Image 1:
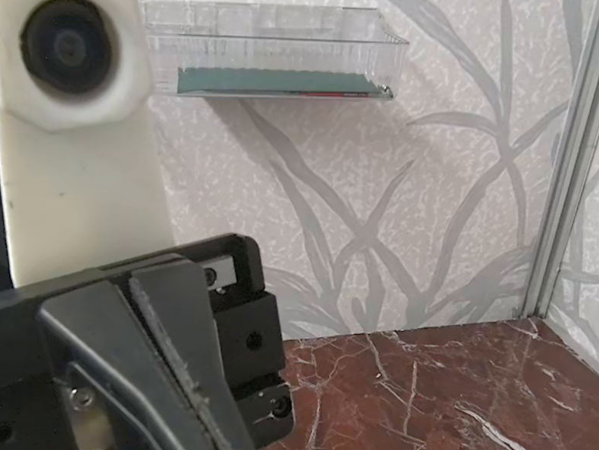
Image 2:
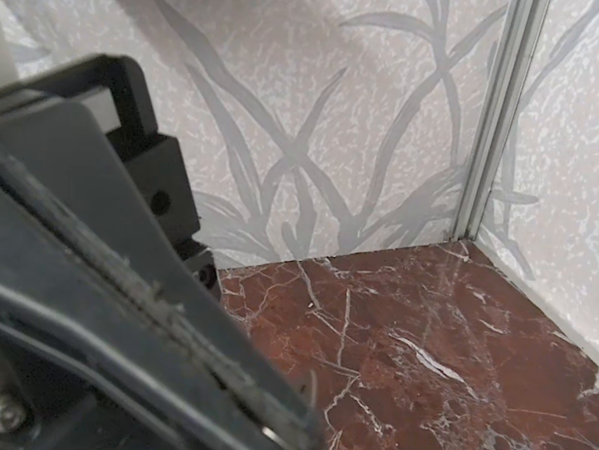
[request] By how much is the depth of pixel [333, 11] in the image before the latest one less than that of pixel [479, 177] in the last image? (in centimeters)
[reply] 14.2 centimeters.
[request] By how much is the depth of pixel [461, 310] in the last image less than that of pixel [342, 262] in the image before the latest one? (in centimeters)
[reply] 13.2 centimeters.
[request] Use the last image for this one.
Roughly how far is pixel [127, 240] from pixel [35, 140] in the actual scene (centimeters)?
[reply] Approximately 2.9 centimeters.
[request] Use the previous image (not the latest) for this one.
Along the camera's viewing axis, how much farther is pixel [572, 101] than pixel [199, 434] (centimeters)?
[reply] Approximately 68.0 centimeters.
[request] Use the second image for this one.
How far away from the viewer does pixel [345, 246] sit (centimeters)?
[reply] Approximately 83.1 centimeters.
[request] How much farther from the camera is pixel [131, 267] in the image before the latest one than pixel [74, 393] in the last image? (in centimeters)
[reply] 4.5 centimeters.
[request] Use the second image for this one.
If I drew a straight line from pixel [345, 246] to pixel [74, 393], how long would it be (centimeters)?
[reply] Approximately 73.8 centimeters.
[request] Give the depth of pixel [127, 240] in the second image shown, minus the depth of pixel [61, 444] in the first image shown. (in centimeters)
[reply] -6.7 centimeters.
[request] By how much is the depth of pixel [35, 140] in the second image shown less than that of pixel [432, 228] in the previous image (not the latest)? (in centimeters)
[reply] 71.1 centimeters.
